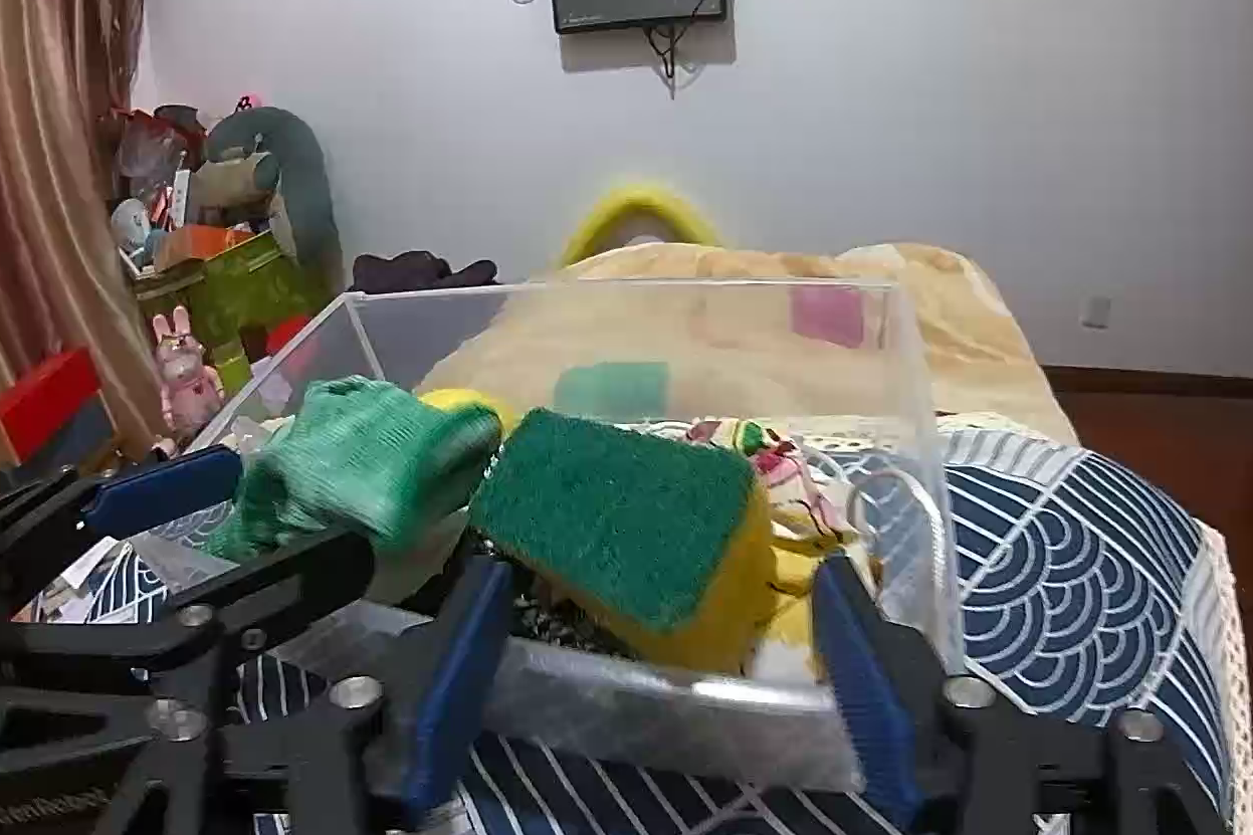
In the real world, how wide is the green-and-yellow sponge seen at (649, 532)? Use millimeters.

39 millimeters wide.

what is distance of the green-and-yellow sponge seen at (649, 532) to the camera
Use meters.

About 0.115 meters from the camera.

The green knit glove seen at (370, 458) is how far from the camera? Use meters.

0.146 meters.

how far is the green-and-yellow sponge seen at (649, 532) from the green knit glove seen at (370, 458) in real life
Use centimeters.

About 7.8 centimeters apart.

